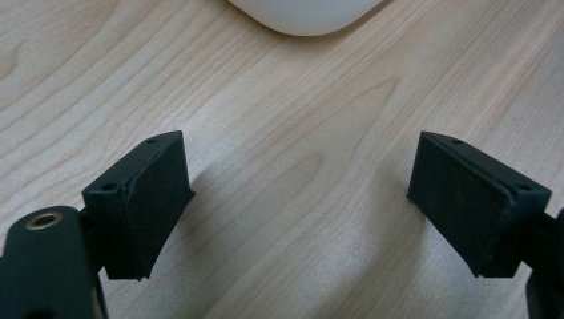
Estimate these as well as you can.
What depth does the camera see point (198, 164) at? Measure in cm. Around 10.7 cm
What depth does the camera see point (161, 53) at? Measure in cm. Around 12.8 cm
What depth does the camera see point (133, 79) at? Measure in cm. Around 12.3 cm
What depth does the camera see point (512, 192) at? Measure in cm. Around 6.0 cm
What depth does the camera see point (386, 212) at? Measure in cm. Around 10.0 cm
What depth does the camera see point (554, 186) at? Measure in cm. Around 10.4 cm
